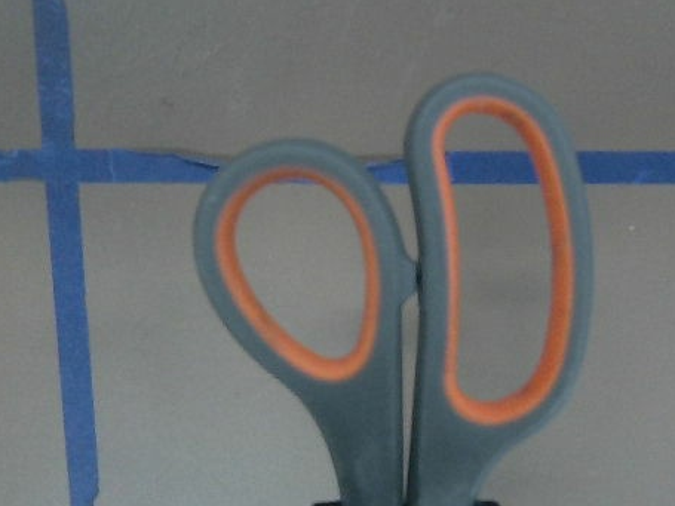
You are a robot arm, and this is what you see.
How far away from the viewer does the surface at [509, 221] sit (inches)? 8.5
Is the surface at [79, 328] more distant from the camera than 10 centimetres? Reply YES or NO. YES
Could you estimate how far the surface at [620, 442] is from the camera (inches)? 8.9
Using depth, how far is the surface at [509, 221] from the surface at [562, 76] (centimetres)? 4.6
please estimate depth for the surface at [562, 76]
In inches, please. 8.3
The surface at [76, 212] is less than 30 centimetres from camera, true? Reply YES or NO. YES
